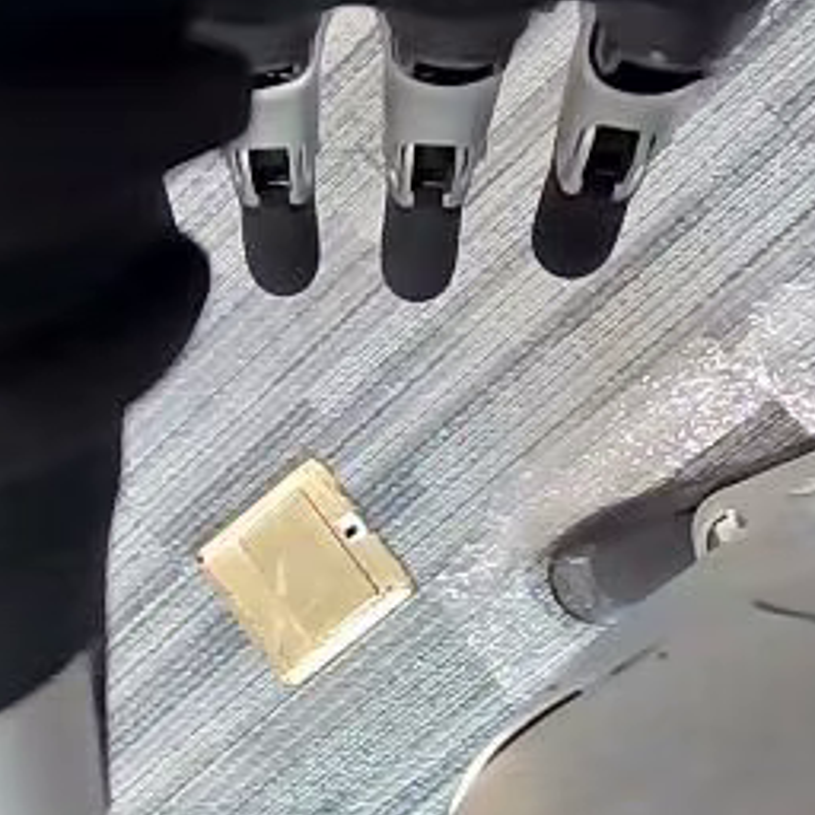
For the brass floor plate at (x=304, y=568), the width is 4 inches.
